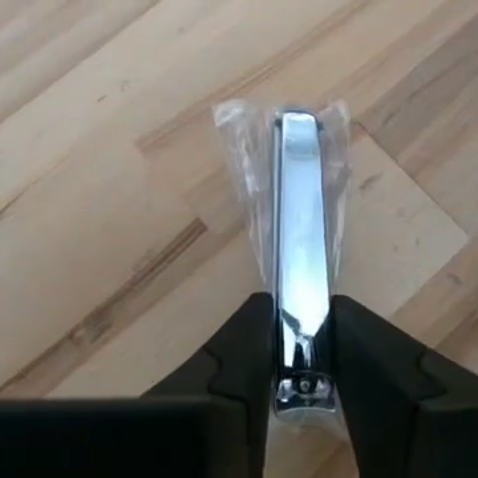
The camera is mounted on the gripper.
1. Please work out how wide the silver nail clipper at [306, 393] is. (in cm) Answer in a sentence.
It's about 1.2cm across.
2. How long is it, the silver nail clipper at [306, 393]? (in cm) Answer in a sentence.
I'd guess 7.5cm.
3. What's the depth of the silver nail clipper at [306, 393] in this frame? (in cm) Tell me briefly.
About 9.3cm.
